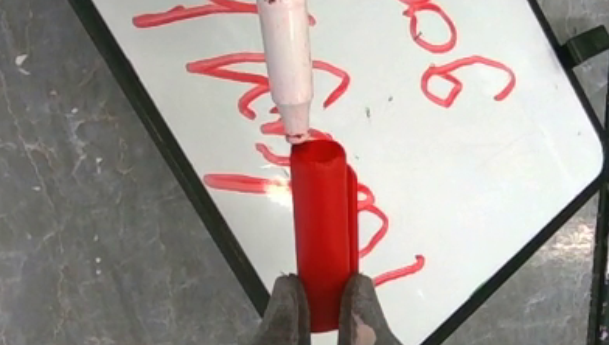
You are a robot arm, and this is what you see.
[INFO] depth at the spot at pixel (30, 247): 41.4 cm
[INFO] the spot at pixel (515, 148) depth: 30.3 cm
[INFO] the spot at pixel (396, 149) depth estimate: 26.9 cm
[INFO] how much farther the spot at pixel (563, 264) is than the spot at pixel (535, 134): 5.9 cm
